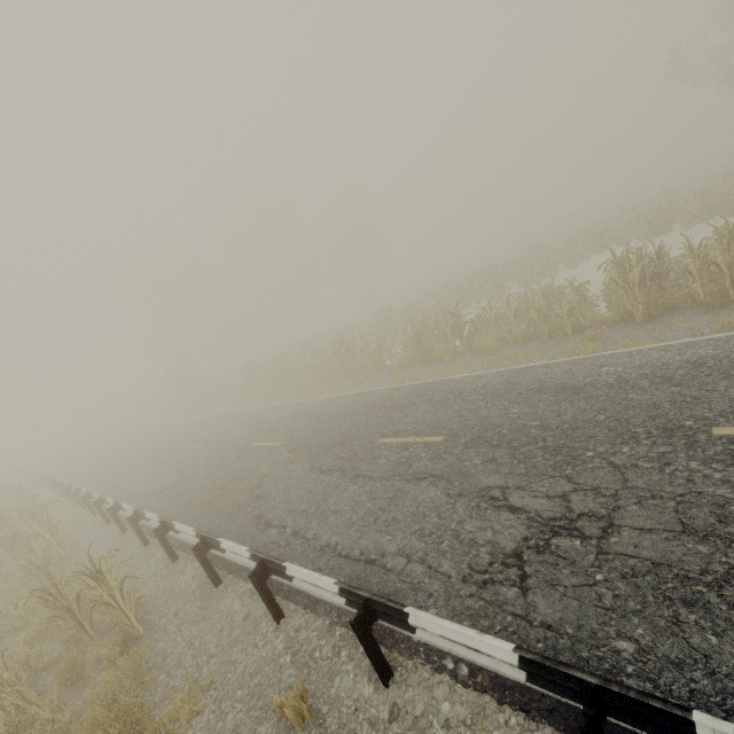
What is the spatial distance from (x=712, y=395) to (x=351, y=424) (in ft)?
25.0

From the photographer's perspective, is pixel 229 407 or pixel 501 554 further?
pixel 229 407

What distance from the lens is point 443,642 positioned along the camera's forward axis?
3.29 meters

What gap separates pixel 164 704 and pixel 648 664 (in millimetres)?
5511

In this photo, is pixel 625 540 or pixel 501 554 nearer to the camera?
pixel 625 540

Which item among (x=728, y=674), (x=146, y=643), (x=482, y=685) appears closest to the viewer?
(x=728, y=674)

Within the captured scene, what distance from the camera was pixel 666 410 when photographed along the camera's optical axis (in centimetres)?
555

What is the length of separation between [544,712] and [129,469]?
748 inches

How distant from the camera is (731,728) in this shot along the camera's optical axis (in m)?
1.95

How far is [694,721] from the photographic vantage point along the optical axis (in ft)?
6.83

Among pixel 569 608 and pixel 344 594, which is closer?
pixel 569 608

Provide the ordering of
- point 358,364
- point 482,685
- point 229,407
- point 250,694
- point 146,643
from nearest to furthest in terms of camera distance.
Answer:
point 482,685 < point 250,694 < point 146,643 < point 358,364 < point 229,407

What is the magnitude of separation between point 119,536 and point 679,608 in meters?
12.6

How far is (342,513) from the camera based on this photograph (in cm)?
663

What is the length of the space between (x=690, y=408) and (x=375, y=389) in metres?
9.02

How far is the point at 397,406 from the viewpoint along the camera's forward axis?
10.4m

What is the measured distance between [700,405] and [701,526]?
2432 mm

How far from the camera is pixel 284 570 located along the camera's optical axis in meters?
4.82

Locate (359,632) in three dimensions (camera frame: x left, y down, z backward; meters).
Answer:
(0.07, 2.60, -3.59)

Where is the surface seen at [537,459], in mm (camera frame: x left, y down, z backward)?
(-2656, 1440, -5723)

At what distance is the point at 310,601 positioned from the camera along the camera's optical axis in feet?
16.9
